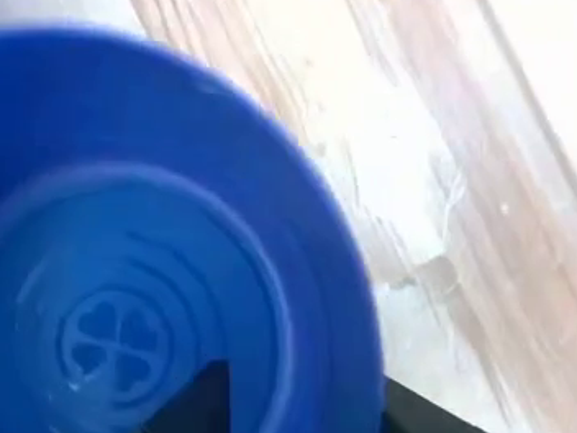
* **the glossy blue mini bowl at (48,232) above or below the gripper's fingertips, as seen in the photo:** Above.
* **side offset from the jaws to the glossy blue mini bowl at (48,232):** Left: 5.5 centimeters.
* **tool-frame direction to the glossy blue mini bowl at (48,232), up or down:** Up.
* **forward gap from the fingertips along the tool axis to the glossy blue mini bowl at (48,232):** 2.7 centimeters.
